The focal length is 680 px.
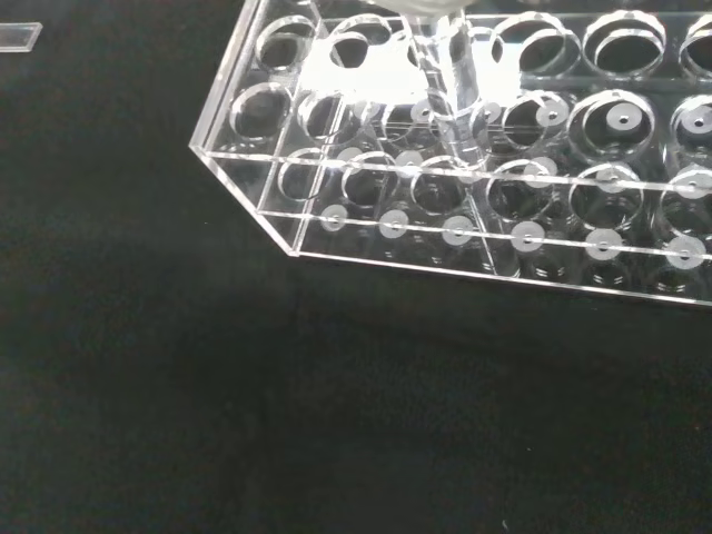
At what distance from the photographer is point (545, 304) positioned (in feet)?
0.727

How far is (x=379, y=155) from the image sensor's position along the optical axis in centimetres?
25.6

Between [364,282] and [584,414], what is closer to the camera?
[584,414]

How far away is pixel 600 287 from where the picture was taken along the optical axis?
21.8 cm

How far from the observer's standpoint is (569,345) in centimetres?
21.4

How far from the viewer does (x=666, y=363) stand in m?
0.203

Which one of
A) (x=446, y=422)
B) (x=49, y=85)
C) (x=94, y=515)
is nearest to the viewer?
(x=446, y=422)

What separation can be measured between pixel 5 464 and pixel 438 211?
7.41 inches

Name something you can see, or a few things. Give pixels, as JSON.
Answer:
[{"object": "clear plastic rack", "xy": [367, 238]}, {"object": "clear test tube", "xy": [448, 89]}]

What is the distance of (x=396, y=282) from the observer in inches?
9.47

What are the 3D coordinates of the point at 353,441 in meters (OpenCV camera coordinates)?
(-0.002, 0.057, 0.222)

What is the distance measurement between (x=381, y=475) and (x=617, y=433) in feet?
0.238

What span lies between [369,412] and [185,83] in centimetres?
17.9

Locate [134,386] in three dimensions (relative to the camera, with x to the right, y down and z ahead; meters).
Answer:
(-0.084, 0.044, 0.256)

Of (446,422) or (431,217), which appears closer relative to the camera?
(446,422)

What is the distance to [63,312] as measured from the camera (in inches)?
11.03

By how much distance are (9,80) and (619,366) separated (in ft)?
1.058

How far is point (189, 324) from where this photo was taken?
0.852 ft
